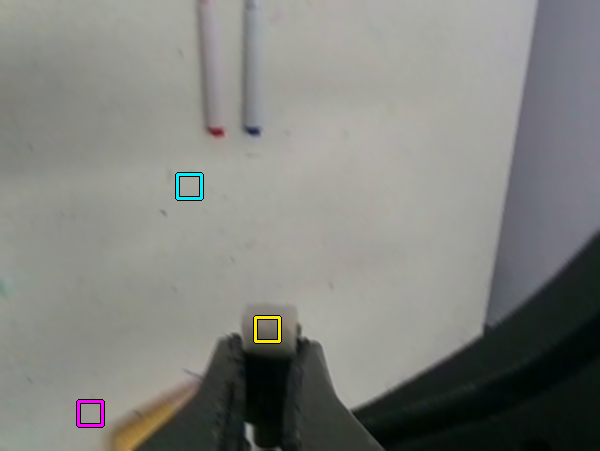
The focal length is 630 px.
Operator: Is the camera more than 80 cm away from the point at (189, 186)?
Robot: No.
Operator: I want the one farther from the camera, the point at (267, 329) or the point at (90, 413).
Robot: point at (90, 413)
